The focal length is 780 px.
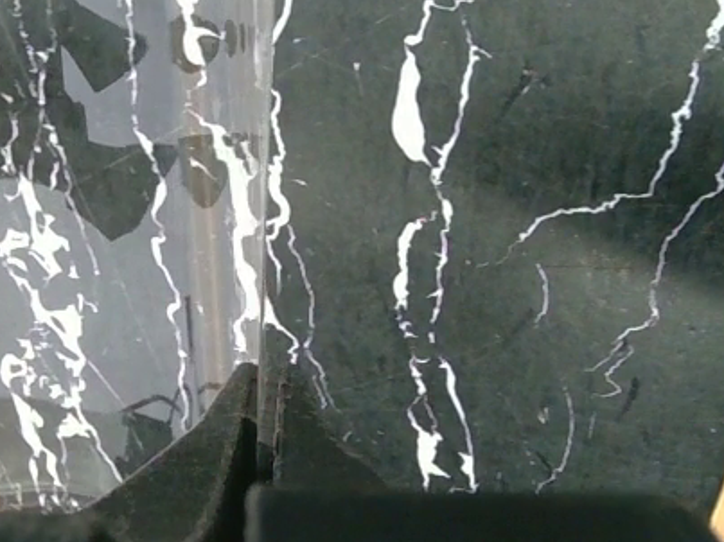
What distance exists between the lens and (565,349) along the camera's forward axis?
0.662ft

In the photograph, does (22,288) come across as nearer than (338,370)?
No

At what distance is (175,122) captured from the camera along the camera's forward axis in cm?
23.6

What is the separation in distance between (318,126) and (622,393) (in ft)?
0.34

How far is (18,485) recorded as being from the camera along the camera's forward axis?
362 mm

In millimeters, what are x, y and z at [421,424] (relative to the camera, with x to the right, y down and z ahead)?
(17, 46, 232)

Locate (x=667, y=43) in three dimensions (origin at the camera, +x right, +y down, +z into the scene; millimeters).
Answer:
(63, -47, 166)

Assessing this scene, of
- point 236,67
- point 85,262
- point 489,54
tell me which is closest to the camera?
point 489,54

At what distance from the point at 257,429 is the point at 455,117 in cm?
11.3

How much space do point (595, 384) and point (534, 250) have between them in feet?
0.12

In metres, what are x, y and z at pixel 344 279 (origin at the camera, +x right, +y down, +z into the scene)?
(-0.006, 0.002, 0.227)

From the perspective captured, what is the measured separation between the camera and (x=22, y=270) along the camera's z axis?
0.30 m

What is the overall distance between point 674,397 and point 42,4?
0.22 metres

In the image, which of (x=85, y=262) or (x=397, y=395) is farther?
(x=85, y=262)

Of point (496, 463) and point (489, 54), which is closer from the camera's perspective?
point (489, 54)

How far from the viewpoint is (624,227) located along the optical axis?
0.18m

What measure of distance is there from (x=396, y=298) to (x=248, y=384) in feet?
0.33

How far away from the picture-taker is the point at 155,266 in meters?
0.26

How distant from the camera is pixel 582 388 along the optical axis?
0.666 ft

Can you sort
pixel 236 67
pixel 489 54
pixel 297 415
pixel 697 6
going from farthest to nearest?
pixel 236 67
pixel 489 54
pixel 697 6
pixel 297 415

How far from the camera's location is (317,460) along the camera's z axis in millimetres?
92

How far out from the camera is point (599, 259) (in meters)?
0.19

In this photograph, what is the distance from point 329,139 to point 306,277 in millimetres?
44
